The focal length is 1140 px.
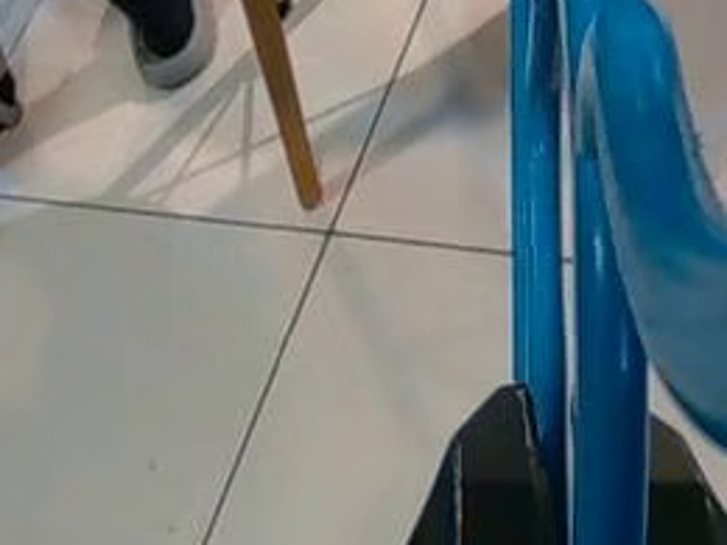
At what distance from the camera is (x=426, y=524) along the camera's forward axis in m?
0.081

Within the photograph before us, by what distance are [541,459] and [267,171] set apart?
3.293 feet

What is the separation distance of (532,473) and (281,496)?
0.842 metres

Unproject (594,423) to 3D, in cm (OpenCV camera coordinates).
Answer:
(1.3, 0.8, 6.3)

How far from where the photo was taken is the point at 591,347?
0.206 feet

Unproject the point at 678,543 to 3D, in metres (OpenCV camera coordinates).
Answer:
(0.021, 0.018, 0.075)

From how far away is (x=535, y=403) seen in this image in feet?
0.303

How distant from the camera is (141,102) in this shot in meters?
1.216

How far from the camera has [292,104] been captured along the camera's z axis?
3.084ft

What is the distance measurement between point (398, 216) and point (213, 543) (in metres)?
0.305

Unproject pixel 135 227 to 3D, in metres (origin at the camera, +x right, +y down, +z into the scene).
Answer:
(-0.216, -0.045, 1.127)

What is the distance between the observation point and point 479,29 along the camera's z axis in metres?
1.029

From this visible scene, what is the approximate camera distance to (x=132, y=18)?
1.183 metres

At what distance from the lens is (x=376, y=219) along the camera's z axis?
985mm

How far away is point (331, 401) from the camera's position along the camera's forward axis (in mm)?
923
